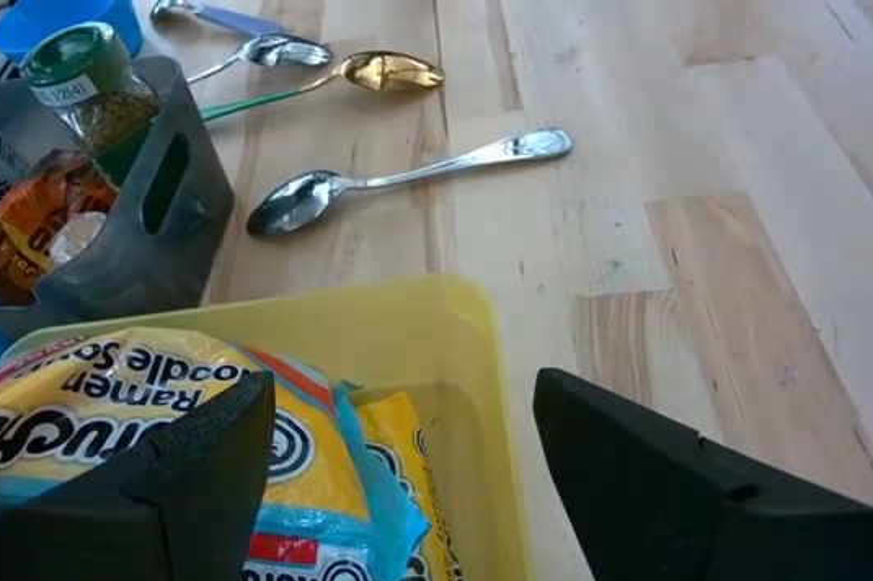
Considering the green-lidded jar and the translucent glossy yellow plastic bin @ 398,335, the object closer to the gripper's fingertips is the translucent glossy yellow plastic bin.
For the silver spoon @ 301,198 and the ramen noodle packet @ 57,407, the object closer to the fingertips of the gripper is the ramen noodle packet.
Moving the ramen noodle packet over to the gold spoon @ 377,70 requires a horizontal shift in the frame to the right.
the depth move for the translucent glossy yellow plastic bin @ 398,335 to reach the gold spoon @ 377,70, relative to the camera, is farther
